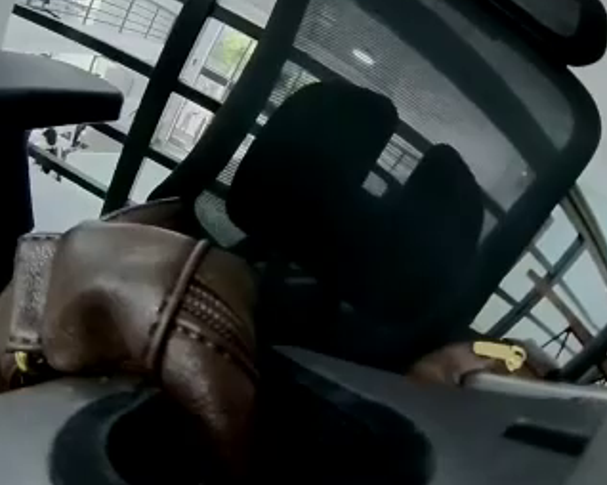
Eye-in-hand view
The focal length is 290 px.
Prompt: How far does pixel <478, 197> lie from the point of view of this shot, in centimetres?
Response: ~36.2 centimetres

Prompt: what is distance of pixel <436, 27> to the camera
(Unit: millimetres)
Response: ~311 millimetres

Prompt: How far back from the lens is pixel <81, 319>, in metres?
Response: ~0.074 metres

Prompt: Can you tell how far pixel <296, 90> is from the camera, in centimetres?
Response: ~30.5 centimetres

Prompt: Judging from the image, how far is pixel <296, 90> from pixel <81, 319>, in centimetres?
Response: ~31.4 centimetres

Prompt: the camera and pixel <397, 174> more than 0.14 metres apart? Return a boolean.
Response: true

